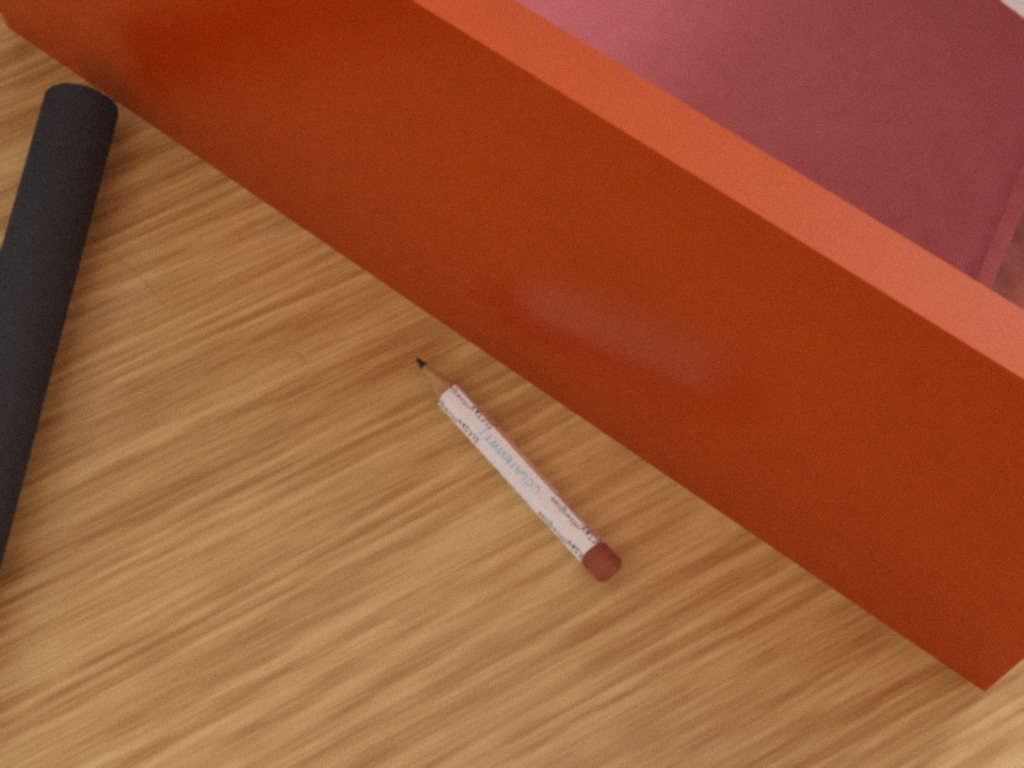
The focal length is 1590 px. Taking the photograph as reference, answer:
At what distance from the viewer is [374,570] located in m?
0.485

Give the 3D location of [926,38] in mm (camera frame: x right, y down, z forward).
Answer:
(145, -121, 556)

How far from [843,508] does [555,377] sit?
10.4cm

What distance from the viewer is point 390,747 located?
1.520ft

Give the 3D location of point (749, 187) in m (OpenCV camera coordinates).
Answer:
(0.051, -0.042, 0.343)

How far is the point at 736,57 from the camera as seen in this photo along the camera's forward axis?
0.553 m

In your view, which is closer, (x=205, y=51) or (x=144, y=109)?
(x=205, y=51)

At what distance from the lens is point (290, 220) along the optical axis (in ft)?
1.755

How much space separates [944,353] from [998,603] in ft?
0.354

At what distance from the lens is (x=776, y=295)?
0.362m

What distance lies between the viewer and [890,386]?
36.2 centimetres

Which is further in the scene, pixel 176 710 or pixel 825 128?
pixel 825 128

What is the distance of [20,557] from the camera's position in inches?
19.20

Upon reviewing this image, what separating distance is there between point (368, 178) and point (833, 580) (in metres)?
0.183

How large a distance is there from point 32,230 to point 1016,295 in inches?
12.53

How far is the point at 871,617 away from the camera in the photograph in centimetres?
47.8

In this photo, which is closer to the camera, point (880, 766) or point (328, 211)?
point (880, 766)
